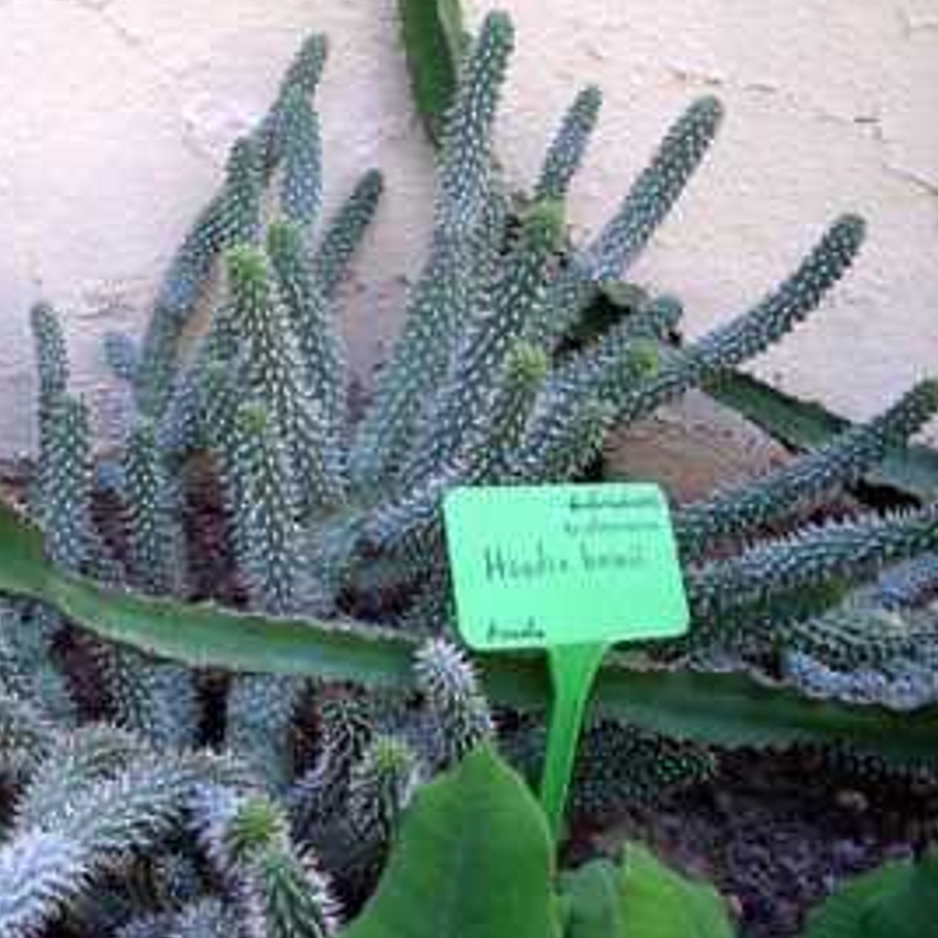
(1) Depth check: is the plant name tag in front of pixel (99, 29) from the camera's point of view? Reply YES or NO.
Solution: YES.
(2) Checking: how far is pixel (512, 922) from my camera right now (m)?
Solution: 0.846 metres.
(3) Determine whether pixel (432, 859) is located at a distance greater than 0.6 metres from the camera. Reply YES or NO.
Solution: YES.
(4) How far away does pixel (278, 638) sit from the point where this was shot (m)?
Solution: 1.079 metres.
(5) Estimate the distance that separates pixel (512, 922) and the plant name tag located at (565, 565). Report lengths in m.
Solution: 0.271 metres.
